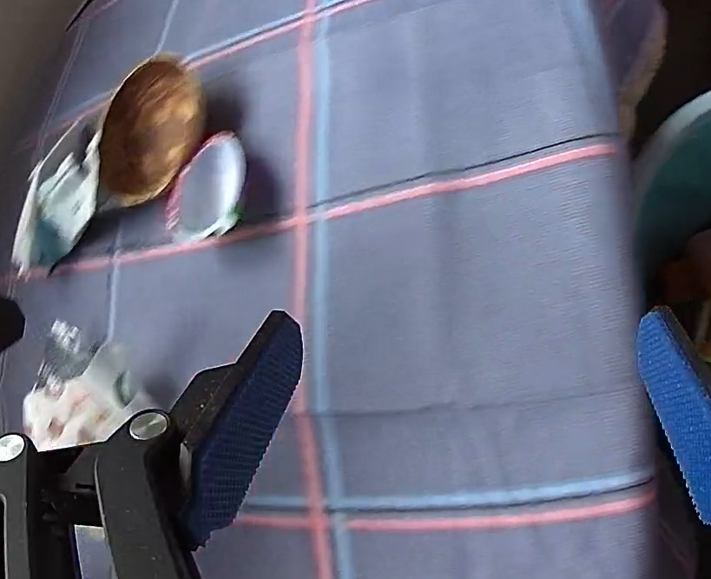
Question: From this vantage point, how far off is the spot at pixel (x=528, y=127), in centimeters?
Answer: 24.8

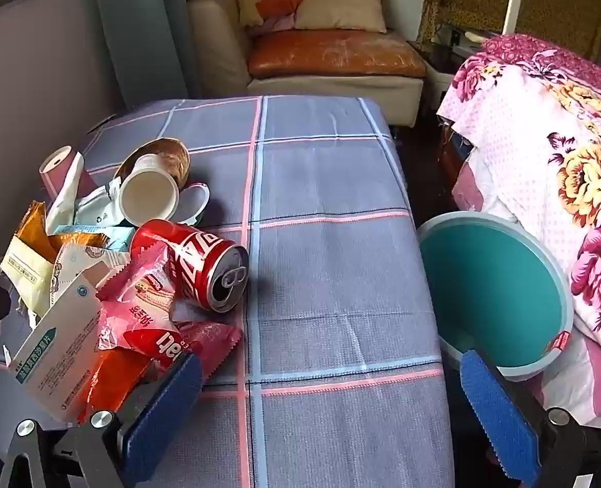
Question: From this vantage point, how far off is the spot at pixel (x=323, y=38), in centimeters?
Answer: 107.0

